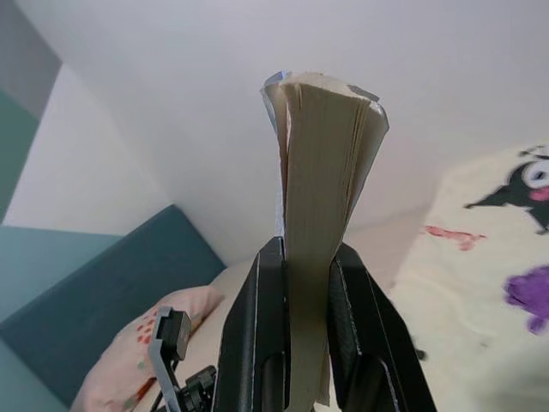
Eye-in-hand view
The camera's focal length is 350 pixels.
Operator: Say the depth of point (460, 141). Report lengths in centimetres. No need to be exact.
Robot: About 84 centimetres from the camera.
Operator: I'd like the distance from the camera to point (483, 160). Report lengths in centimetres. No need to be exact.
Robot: Maybe 83 centimetres.
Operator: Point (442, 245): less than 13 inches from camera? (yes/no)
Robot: No
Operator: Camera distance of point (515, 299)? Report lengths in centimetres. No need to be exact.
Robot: It's roughly 47 centimetres from the lens.
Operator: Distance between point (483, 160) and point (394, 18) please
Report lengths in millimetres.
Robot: Roughly 395 millimetres.
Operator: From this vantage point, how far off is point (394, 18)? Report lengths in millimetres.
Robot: Roughly 795 millimetres from the viewpoint.
